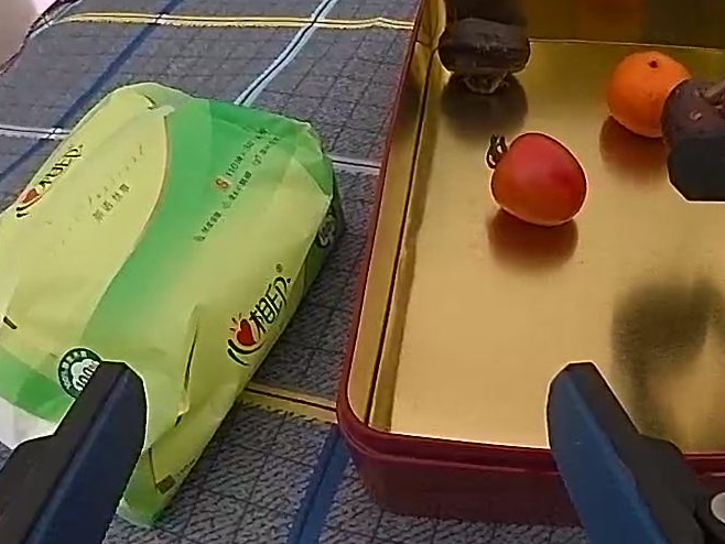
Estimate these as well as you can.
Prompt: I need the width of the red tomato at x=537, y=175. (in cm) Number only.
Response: 3.4

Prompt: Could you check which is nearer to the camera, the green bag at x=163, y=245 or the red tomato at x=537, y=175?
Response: green bag

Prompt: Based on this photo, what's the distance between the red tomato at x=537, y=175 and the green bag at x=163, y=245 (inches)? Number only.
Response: 5.0

